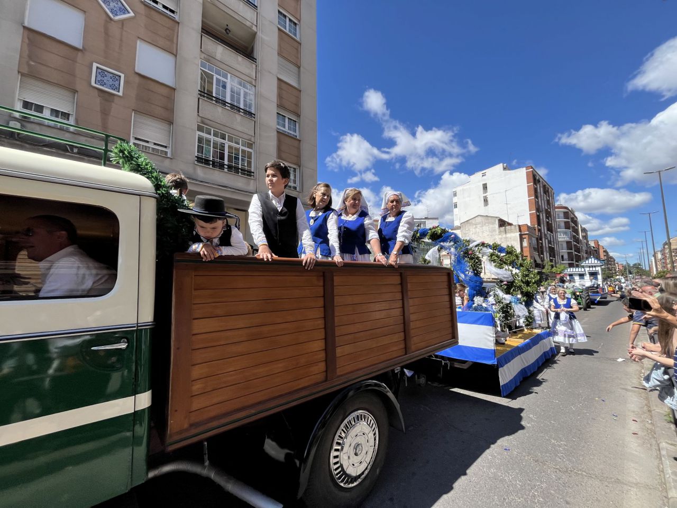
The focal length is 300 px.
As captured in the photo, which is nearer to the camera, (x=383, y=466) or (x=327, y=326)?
(x=327, y=326)

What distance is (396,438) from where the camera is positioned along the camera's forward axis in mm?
3682

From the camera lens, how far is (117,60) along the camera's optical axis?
9531 millimetres

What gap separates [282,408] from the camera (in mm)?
1945

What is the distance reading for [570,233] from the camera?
2653 inches

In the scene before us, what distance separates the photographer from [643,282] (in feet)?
14.5

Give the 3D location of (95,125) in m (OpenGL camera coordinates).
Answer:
(-7.30, 3.87, -8.93)

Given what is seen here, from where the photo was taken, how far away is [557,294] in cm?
851

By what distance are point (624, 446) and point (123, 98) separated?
13940 mm

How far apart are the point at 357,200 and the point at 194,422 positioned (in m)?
2.68

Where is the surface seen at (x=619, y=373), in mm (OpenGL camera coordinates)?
(6050, -2567, -6395)

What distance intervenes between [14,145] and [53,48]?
9453 mm

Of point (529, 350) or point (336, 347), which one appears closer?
point (336, 347)

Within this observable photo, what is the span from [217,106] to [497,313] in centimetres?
1236

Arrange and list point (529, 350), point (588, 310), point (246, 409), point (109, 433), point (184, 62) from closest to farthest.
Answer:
point (109, 433), point (246, 409), point (529, 350), point (184, 62), point (588, 310)

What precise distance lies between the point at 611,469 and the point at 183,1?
16741 mm

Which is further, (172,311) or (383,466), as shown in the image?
(383,466)

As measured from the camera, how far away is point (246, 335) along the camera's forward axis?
1808mm

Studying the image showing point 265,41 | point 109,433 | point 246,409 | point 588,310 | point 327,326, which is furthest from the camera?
point 588,310

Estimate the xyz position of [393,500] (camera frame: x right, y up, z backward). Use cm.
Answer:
(48, -216, -260)

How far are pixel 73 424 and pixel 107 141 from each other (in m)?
1.57

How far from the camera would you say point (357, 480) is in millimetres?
2514

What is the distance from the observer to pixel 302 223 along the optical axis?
2.90m
